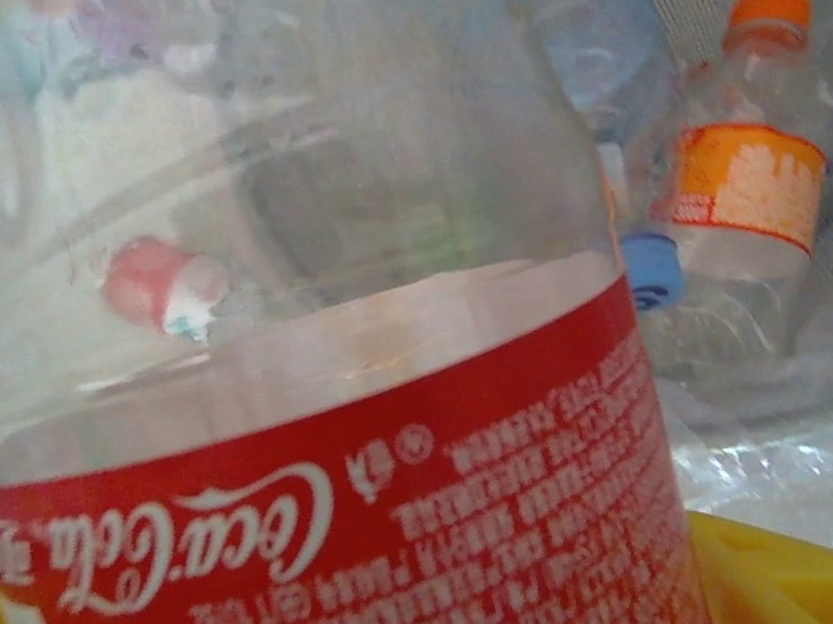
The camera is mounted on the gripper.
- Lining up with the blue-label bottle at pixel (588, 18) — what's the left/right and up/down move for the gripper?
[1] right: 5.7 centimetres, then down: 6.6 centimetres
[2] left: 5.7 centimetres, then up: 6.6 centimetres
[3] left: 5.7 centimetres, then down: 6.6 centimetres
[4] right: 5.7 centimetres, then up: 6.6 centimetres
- [4]
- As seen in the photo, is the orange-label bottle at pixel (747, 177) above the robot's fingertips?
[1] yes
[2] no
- [1]
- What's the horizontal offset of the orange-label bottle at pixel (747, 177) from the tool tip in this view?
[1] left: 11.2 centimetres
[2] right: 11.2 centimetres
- [2]
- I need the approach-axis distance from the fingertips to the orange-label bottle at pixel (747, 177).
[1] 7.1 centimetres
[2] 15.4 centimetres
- [2]
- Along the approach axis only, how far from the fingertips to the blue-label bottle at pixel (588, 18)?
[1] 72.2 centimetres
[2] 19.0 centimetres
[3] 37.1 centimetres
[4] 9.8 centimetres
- [2]
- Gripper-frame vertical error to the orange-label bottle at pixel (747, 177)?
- up: 1.5 centimetres
